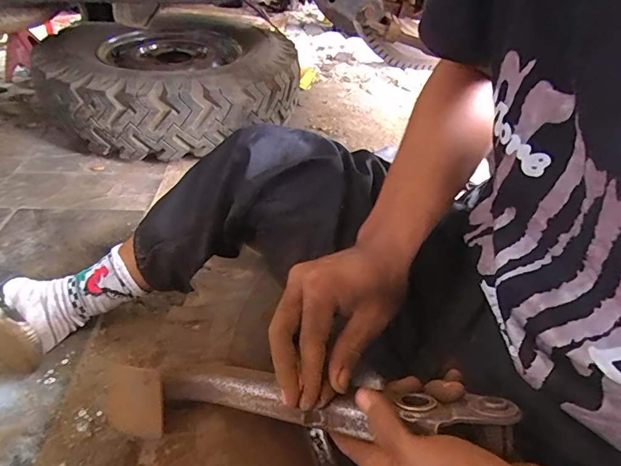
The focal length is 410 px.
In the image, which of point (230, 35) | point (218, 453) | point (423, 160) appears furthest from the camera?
point (230, 35)

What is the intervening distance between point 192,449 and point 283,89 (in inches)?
35.68

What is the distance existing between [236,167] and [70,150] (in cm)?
76.3

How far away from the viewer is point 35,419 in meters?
0.529

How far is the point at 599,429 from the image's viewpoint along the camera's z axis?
0.896 feet

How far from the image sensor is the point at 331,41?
180.3cm

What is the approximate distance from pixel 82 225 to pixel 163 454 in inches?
24.00

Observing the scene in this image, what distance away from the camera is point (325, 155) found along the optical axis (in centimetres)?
51.0

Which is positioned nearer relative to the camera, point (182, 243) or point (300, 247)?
point (300, 247)

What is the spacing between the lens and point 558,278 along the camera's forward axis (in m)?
0.298

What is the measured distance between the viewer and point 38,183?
3.084ft

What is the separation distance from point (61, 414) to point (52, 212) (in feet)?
1.577

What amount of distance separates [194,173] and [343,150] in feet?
0.714

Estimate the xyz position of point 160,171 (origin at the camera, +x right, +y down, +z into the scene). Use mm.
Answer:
(-381, -154, 1004)

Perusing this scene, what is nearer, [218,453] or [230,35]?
[218,453]

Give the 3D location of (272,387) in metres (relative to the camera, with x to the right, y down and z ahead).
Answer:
(-0.032, 0.127, 0.335)

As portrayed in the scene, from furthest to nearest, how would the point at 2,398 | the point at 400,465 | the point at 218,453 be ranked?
the point at 2,398
the point at 218,453
the point at 400,465

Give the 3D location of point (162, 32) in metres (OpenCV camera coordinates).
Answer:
(-0.461, -0.622, 1.237)

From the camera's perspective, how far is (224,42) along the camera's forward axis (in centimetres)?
119.0

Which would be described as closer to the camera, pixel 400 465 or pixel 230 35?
pixel 400 465

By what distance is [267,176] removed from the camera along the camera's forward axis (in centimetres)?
50.1

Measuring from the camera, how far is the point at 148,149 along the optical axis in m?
0.978

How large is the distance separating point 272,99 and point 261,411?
86.2 cm
